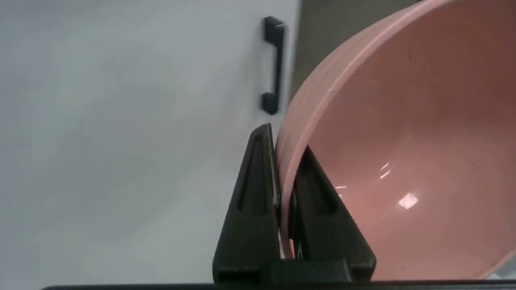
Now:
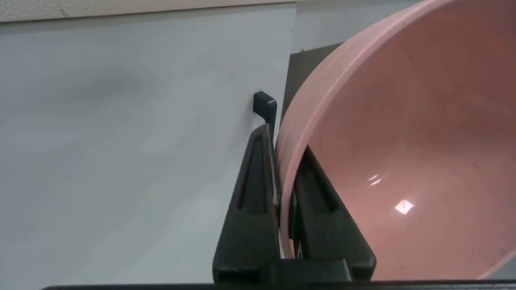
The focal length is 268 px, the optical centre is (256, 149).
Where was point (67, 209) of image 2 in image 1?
[81, 125]
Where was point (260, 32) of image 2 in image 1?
out of view
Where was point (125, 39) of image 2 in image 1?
out of view
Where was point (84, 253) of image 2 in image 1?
[101, 174]
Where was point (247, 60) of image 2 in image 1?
out of view
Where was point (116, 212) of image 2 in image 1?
[128, 136]
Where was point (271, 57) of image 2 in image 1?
out of view
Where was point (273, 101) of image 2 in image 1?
[282, 30]
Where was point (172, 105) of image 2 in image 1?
[177, 25]
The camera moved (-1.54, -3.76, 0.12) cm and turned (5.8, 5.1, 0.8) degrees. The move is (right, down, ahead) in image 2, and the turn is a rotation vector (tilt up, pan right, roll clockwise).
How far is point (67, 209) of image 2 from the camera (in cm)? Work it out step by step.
Same point in image 1: (81, 125)
Lens distortion: small
With the camera's turn undone = (81, 125) rotated by (-5.8, -5.1, -0.8) degrees = (45, 154)
Parallax in y = 154 - 209 = -55 px
Pixels from centre = 154 - 149 = 5 px
Depth = (focal length × move down - pixels from centre × move ahead) / parallax = (268 × (-3.76) - 5 × 0.12) / (-55) = (-1007.68 - 0.6) / (-55) = -1008.28 / (-55) = 18.3 cm
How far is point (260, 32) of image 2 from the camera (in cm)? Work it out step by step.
Same point in image 1: out of view, so can't triangulate
Depth ≈ 21.3 cm
